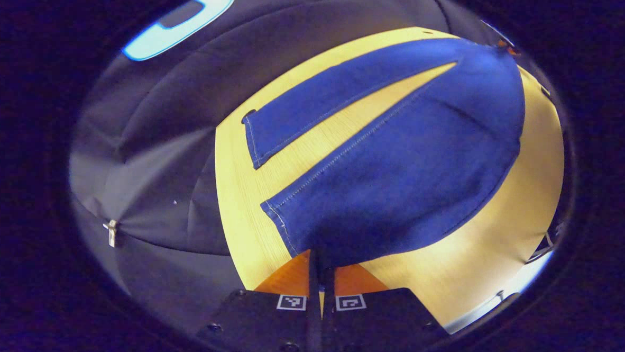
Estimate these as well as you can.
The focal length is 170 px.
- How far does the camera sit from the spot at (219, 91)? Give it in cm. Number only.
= 36.7
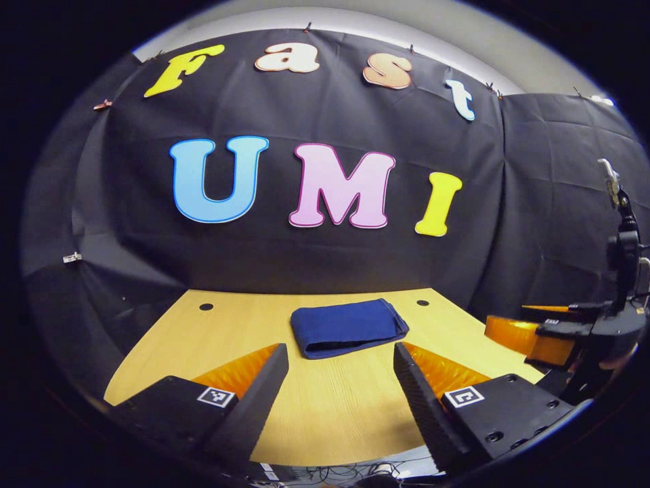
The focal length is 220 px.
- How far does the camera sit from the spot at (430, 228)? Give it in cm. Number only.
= 81.5
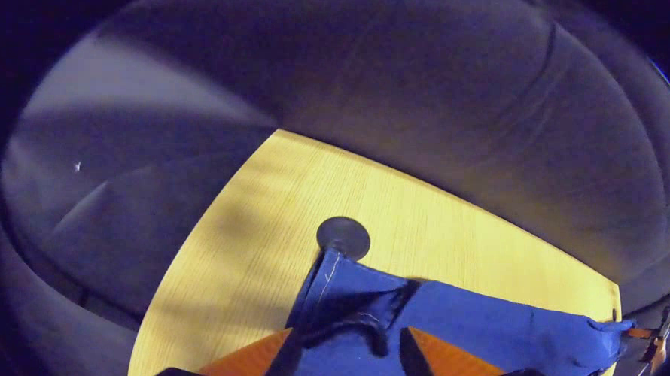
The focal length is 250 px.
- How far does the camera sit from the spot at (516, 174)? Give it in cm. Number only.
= 25.7
